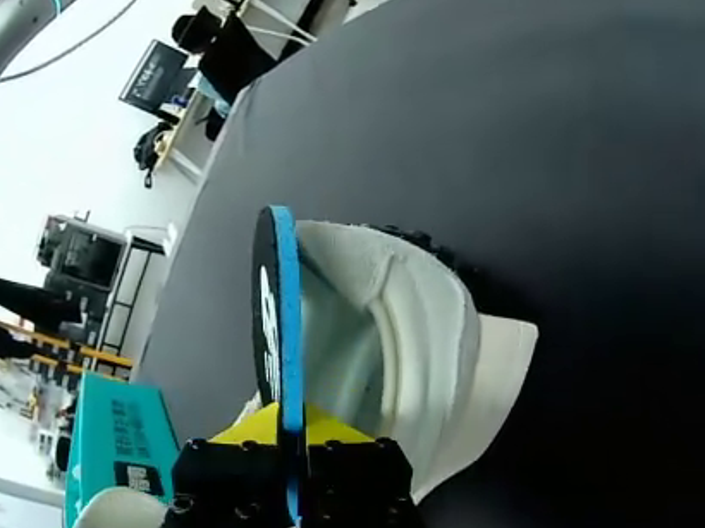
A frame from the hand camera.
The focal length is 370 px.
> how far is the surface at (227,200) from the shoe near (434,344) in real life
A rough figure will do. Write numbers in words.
five hundred nineteen millimetres
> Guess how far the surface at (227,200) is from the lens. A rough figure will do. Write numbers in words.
five hundred sixty-six millimetres
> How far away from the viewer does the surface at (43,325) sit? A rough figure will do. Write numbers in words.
one thousand five hundred fifty-two millimetres
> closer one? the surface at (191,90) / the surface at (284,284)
the surface at (284,284)
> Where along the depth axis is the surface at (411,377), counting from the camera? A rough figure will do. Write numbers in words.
one hundred twenty-three millimetres
